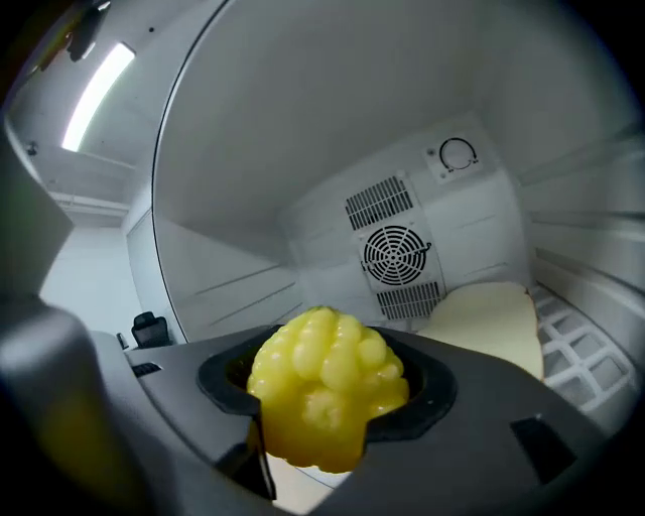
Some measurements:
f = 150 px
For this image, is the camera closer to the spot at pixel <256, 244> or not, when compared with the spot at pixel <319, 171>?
No.

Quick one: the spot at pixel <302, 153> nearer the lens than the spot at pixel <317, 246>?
Yes.

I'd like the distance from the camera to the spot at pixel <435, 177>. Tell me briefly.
The range from the camera to the spot at pixel <435, 177> is 0.143 m.

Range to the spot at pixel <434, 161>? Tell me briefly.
The distance from the camera to the spot at pixel <434, 161> is 0.139 m.

